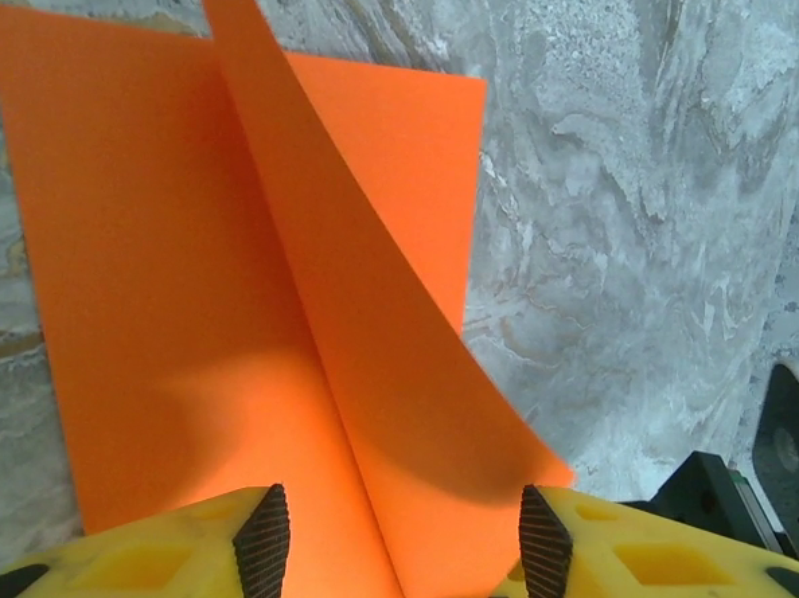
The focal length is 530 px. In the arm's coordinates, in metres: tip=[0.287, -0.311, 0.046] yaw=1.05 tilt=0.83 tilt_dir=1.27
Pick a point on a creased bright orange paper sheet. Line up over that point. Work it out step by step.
Creased bright orange paper sheet: at (248, 272)
Spot straight below the gripper: (292, 448)
Gap right in the image: about -0.008 m
Gap up in the image: about 0.040 m
Image right, in the arm's axes = (cos(yaw), sin(yaw)) = (cos(1.05), sin(1.05)) = (0.498, 0.867)
Image up, in the arm's axes = (-sin(yaw), cos(yaw)) = (-0.867, 0.498)
Move = gap right * image right + gap up * image up = -0.008 * (0.498, 0.867) + 0.040 * (-0.867, 0.498) = (-0.039, 0.013) m
New position = tip + move = (0.287, -0.311) + (-0.039, 0.013) = (0.248, -0.298) m
Length of the move = sqrt((-0.039)^2 + 0.013^2) = 0.041 m
Lined up already (within 0.02 m)? 0.041 >= 0.02, so no
